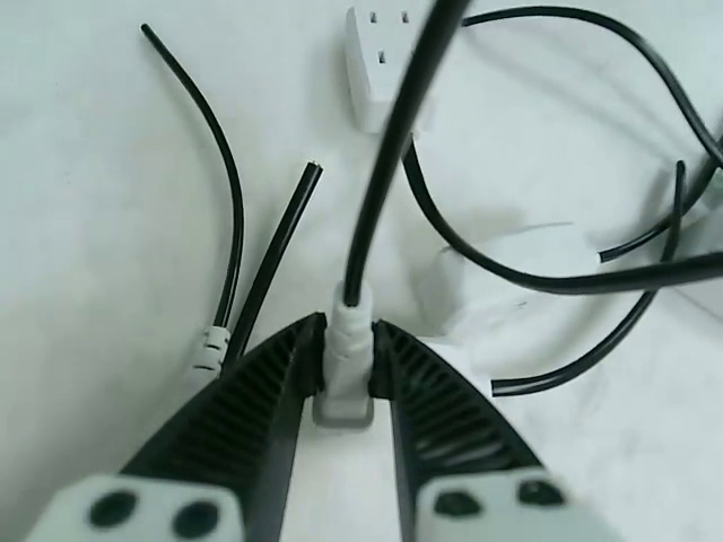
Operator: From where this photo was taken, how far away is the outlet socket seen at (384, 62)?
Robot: I'd estimate 176 millimeters.
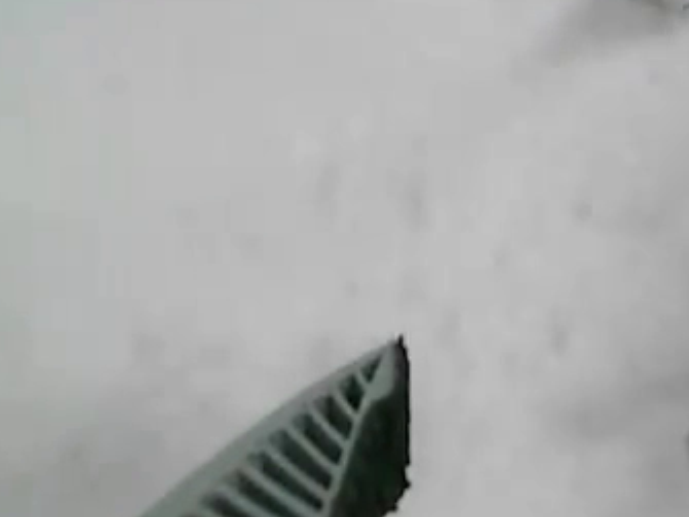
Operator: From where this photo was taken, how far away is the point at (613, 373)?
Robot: I'd estimate 211 millimeters.
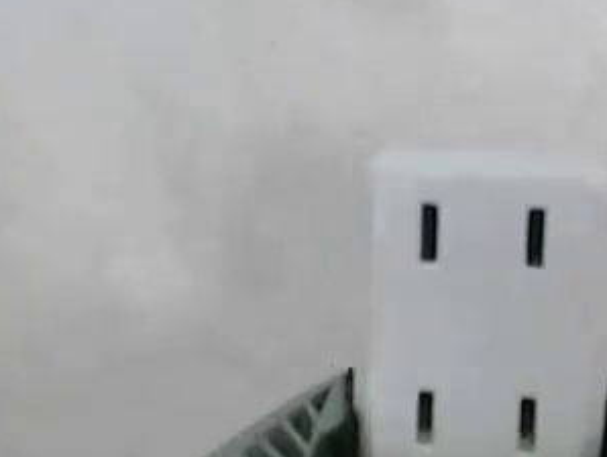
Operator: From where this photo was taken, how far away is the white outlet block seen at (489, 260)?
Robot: I'd estimate 102 millimeters.
